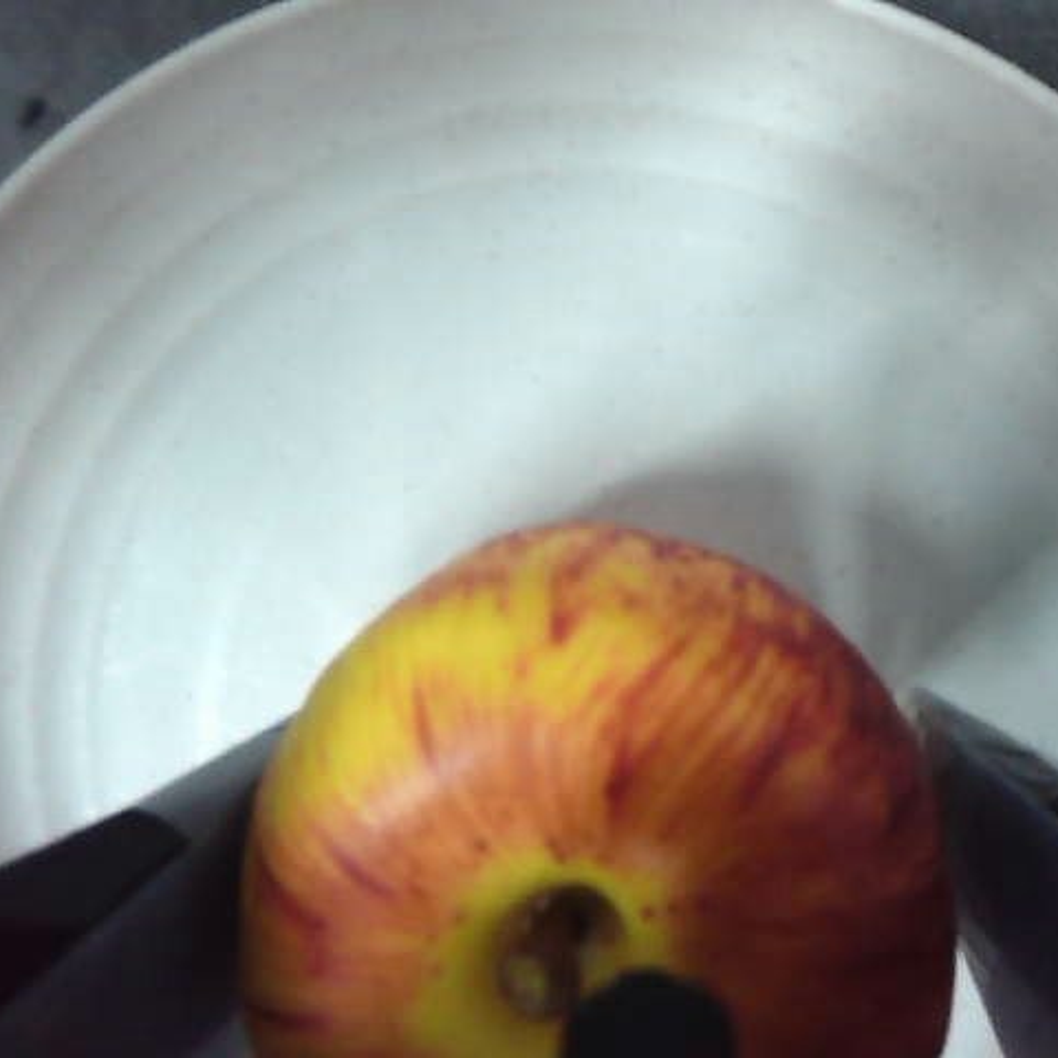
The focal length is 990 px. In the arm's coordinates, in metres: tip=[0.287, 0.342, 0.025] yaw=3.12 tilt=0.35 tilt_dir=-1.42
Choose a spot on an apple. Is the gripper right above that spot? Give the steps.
Apple: pixel (598, 759)
Spot straight below the gripper: (631, 718)
Error right in the image ≈ 0.001 m
Error up in the image ≈ 0.008 m (measured parallel to the ground, though from here the point appears below the landing spot)
Image right, in the arm's axes = (cos(yaw), sin(yaw)) = (cos(3.12), sin(3.12)) = (-1.000, 0.022)
Image up, in the arm's axes = (-sin(yaw), cos(yaw)) = (-0.022, -1.000)
Move = error right · image right + error up · image up = 0.001 · (-1.000, 0.022) + 0.008 · (-0.022, -1.000) = (-0.001, -0.008) m
New position = tip + move = (0.287, 0.342) + (-0.001, -0.008) = (0.286, 0.334) m
Distance to move = √((-0.001)² + (-0.008)²) = 0.008 m
Lined up (within 0.02 m)? 0.008 < 0.02, so yes
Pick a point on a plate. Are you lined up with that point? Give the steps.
Plate: pixel (386, 285)
Spot straight below the gripper: (631, 718)
Error right in the image ≈ -0.036 m
Error up in the image ≈ 0.060 m
Image right, in the arm's axes = (cos(yaw), sin(yaw)) = (cos(3.12), sin(3.12)) = (-1.000, 0.022)
Image up, in the arm's axes = (-sin(yaw), cos(yaw)) = (-0.022, -1.000)
Move = error right · image right + error up · image up = -0.036 · (-1.000, 0.022) + 0.060 · (-0.022, -1.000) = (0.035, -0.061) m
New position = tip + move = (0.287, 0.342) + (0.035, -0.061) = (0.322, 0.281) m
Distance to move = √(0.035² + (-0.061)²) = 0.070 m
Lined up (within 0.02 m)? 0.070 ≥ 0.02, so no
